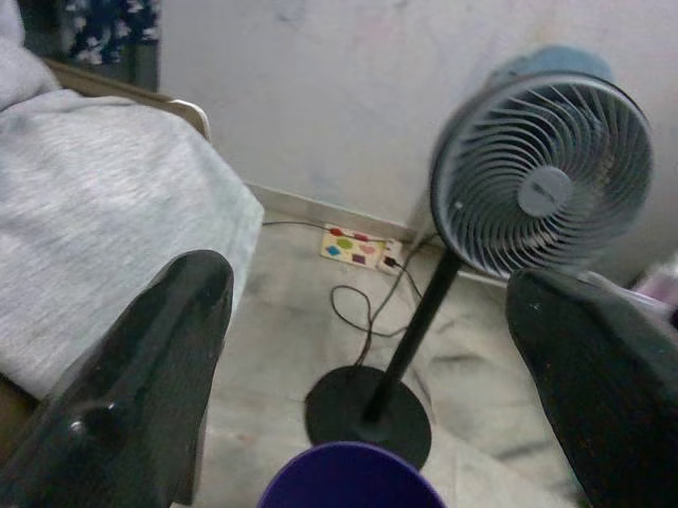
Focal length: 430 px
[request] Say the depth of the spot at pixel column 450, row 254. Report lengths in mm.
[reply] About 709 millimetres.
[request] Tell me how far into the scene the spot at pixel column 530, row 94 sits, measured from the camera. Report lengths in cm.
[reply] About 47.9 centimetres.
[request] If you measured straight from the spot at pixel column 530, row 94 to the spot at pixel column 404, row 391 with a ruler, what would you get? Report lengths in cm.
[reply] About 76.0 centimetres.
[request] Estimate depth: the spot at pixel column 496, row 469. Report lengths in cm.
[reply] About 96.9 centimetres.
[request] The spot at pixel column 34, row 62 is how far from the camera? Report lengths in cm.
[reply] About 23.0 centimetres.
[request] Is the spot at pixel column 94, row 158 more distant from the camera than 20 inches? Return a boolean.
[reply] False
